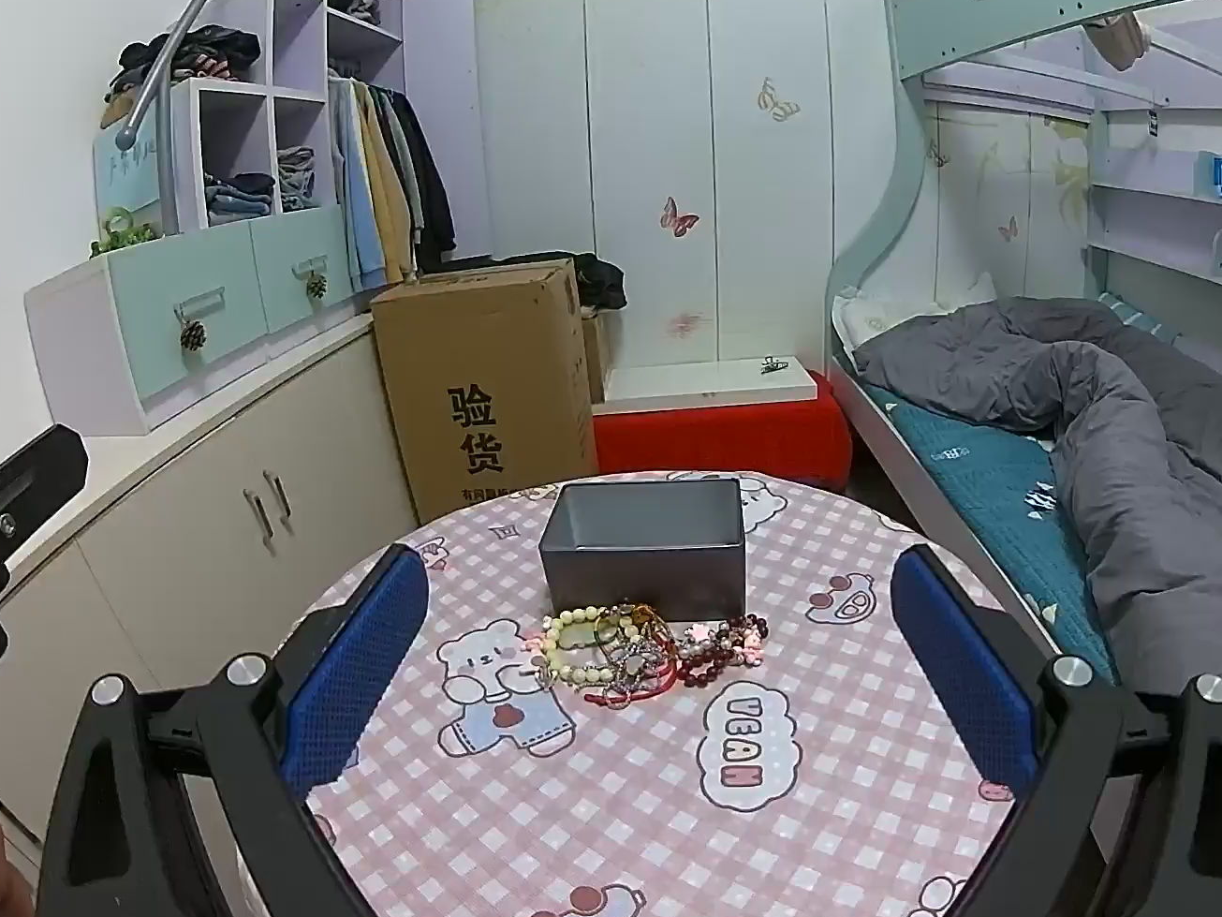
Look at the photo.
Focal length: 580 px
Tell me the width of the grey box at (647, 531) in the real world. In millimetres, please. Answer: Roughly 141 mm.
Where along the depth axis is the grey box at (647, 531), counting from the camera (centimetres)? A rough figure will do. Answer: Roughly 48 cm.
